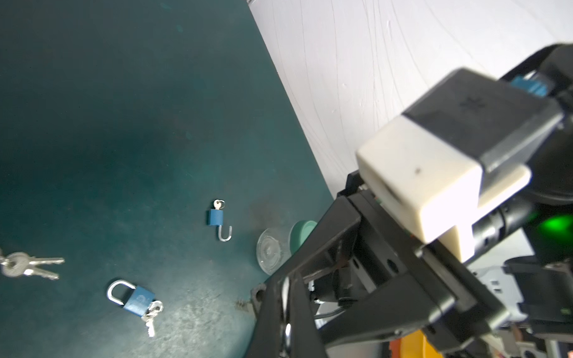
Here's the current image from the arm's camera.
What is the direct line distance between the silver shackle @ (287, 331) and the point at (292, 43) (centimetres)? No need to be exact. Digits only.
73
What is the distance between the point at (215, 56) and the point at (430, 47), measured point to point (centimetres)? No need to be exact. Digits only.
50
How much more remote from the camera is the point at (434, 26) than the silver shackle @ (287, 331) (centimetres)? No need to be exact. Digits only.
41
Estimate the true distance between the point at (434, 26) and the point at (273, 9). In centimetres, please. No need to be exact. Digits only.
45
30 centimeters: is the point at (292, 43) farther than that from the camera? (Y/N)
Y
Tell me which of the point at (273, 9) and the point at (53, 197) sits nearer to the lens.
point at (53, 197)
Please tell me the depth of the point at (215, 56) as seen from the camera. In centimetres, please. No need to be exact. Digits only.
46
